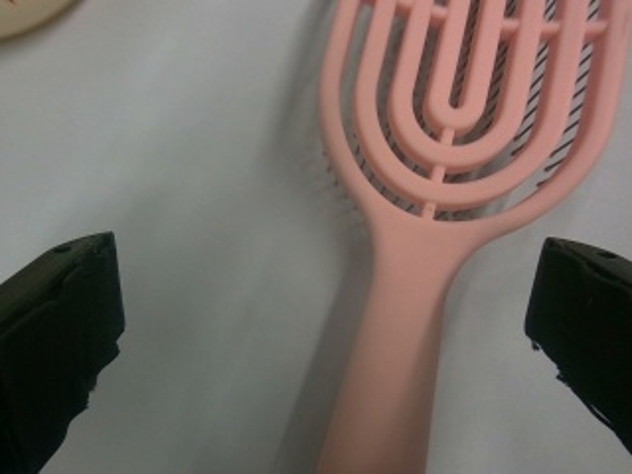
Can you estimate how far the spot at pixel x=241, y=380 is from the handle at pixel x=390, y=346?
approx. 5.1 cm
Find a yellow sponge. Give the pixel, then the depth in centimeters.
yellow sponge not found
